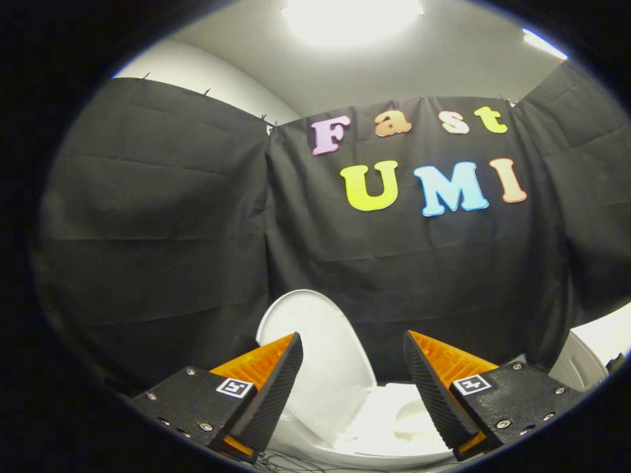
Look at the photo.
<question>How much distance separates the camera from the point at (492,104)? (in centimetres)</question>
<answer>89.3</answer>
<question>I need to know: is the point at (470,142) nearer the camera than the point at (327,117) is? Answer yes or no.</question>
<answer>yes</answer>
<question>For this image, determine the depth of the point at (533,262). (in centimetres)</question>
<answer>70.6</answer>
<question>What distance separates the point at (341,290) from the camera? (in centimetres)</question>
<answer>113.3</answer>
